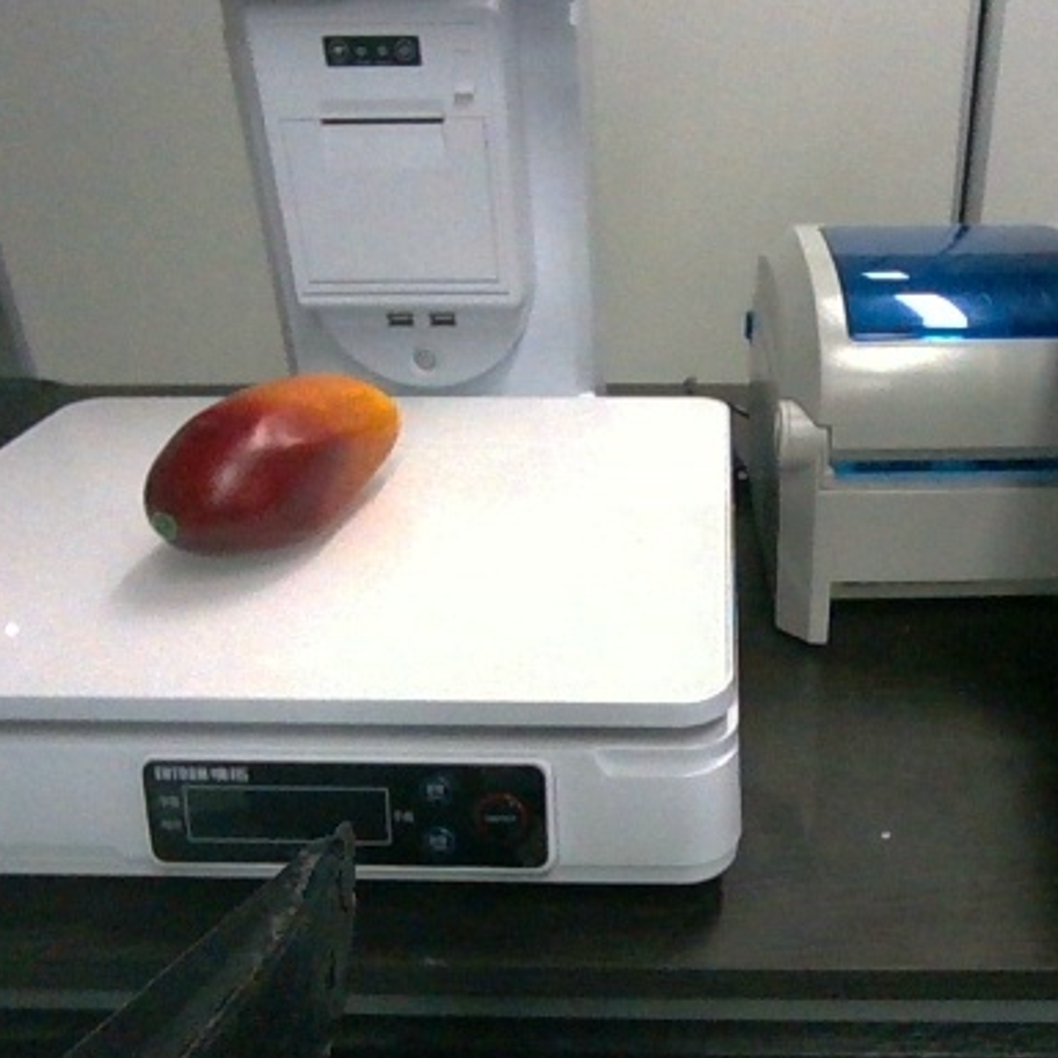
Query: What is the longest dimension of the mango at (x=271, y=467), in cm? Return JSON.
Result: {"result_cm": 10.3}
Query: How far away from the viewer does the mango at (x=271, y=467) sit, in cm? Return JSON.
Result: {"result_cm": 40.0}
